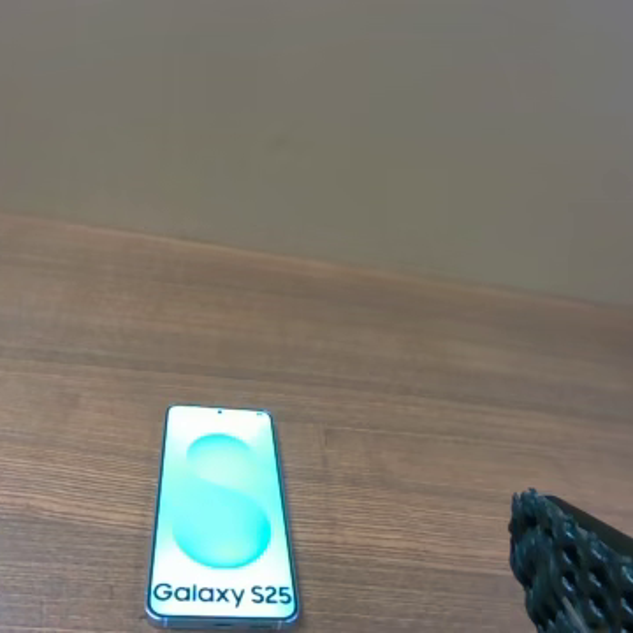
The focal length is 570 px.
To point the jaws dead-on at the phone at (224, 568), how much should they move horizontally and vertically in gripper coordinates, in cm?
You'd move 1.6cm left and 15.6cm down.
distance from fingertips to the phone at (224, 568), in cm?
Around 19.8cm to the phone at (224, 568).
